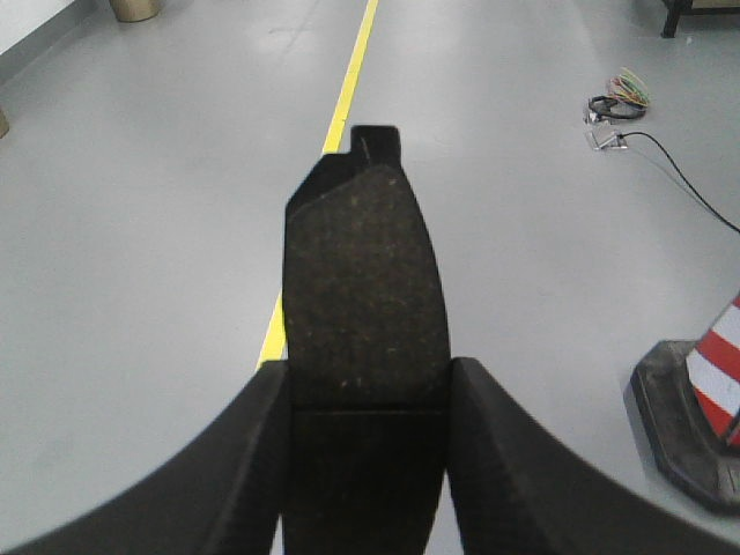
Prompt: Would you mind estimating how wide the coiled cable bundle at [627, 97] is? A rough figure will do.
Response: 19 centimeters.

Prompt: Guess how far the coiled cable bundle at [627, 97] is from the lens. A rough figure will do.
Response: 200 centimeters.

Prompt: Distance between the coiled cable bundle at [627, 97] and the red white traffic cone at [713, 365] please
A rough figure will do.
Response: 124 centimeters.

